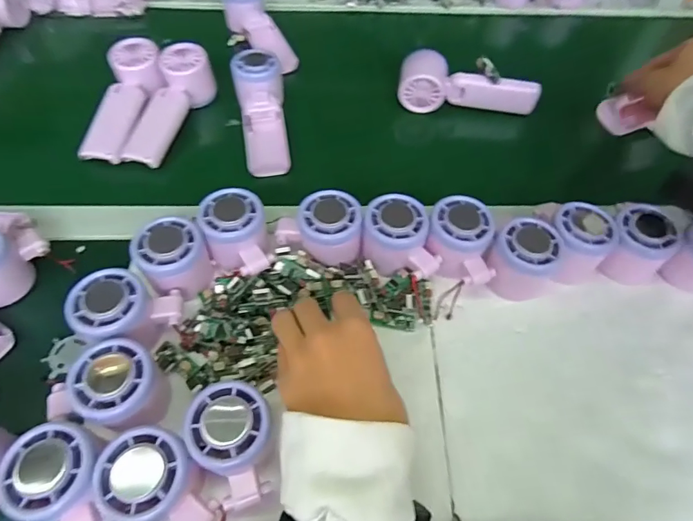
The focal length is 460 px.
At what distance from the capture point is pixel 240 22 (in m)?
0.63

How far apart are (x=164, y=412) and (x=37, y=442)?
0.278 ft

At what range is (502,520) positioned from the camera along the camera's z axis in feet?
1.08

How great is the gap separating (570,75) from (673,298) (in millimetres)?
481

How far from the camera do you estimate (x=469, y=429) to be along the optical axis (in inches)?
14.21

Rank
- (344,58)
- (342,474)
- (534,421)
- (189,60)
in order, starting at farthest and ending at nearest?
(344,58) > (189,60) > (534,421) > (342,474)

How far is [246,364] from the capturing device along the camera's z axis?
1.176ft

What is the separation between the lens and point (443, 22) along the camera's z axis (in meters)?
0.81

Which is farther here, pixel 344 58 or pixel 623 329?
pixel 344 58

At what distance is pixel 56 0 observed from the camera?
2.174ft

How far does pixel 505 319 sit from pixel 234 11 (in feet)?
1.76

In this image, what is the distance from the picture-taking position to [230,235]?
1.288 feet

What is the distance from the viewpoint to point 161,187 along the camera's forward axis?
513mm

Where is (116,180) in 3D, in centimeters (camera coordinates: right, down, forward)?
(-25.7, -8.9, 51.9)

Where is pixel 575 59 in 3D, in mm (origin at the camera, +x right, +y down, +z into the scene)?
(367, -322, 744)

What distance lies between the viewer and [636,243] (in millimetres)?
402

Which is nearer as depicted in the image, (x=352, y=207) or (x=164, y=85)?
(x=352, y=207)

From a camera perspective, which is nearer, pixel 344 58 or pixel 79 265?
pixel 79 265

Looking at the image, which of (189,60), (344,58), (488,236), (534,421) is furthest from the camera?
(344,58)

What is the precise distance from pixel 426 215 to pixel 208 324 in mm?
202

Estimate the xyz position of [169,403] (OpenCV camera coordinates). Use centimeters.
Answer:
(-13.8, 11.1, 36.2)

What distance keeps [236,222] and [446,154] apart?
1.740 feet

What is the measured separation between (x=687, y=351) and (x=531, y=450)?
16.8 cm
